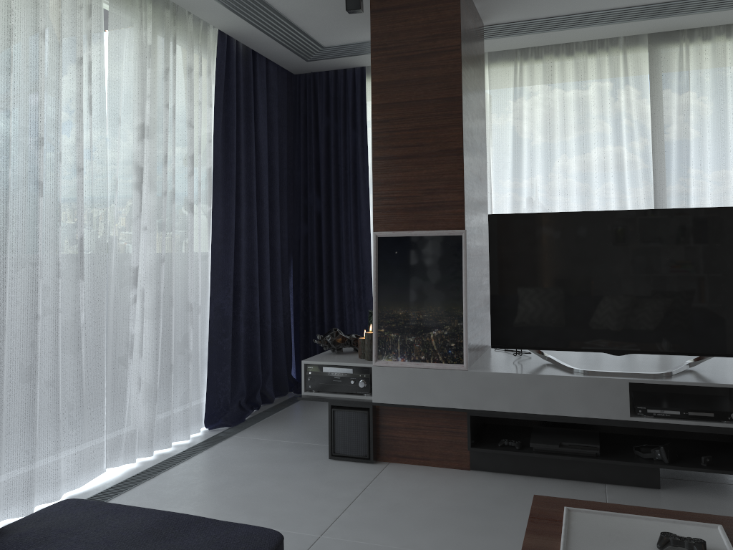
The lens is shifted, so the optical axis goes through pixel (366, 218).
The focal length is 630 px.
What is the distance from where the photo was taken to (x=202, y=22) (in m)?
4.04

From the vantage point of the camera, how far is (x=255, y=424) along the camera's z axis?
4.08 m

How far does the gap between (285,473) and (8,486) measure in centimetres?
122

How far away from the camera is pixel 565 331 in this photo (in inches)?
126

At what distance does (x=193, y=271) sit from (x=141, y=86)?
1.16 metres

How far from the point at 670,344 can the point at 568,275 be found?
0.56 m

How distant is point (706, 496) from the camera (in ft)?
9.18

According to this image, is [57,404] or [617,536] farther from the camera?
[57,404]

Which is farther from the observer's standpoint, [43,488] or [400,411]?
[400,411]

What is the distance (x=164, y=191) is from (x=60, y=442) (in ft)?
4.53

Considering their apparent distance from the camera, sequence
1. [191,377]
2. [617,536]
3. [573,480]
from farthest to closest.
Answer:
[191,377] > [573,480] > [617,536]

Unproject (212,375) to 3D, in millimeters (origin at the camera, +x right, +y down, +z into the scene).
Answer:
(-975, 997, 4015)

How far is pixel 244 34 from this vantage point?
4.20 metres

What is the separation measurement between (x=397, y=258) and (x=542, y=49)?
226 centimetres

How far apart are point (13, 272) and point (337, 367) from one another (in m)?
1.65

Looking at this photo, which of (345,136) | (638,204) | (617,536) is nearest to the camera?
(617,536)

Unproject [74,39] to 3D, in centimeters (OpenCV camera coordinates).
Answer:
(-138, -84, 297)

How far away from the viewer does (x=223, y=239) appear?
163 inches

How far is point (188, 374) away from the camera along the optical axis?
12.2ft

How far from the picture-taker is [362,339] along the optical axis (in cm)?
353

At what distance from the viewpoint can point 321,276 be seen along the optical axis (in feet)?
16.6

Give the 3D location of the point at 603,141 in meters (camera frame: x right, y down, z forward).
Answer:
(1.66, -0.54, 4.43)
